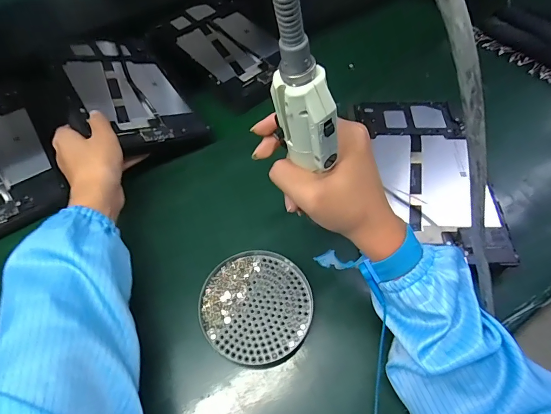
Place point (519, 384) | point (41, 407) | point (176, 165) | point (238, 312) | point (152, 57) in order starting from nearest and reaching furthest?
1. point (41, 407)
2. point (519, 384)
3. point (238, 312)
4. point (176, 165)
5. point (152, 57)

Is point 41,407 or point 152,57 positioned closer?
point 41,407

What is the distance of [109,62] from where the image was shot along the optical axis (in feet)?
1.735

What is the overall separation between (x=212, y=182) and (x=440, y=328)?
1.087 ft

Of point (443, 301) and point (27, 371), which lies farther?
point (443, 301)

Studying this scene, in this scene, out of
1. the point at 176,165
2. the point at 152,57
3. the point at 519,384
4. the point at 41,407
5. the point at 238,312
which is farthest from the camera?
the point at 152,57

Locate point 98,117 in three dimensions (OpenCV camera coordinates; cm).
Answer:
(-20.7, -10.5, 43.4)

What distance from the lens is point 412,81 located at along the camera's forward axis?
1.979 ft

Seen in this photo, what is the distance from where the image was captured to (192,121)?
508 millimetres

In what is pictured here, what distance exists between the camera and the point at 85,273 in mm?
300

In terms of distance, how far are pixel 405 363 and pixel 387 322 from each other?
3.4 cm

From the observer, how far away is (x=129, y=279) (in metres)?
0.339

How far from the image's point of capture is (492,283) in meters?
0.391

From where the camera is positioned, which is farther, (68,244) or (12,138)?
(12,138)

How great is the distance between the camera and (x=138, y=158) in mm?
471

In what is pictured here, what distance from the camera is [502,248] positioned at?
39.9cm

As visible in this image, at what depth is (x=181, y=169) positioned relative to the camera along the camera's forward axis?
49.9 centimetres

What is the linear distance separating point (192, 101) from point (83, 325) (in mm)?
348

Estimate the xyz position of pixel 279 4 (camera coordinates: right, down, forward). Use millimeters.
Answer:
(2, -94, 172)

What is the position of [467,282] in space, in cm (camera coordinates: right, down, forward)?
(16.2, 6.4, 31.3)

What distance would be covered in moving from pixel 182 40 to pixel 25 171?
0.305 m

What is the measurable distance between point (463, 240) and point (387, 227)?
164mm

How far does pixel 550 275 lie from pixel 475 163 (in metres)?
0.323
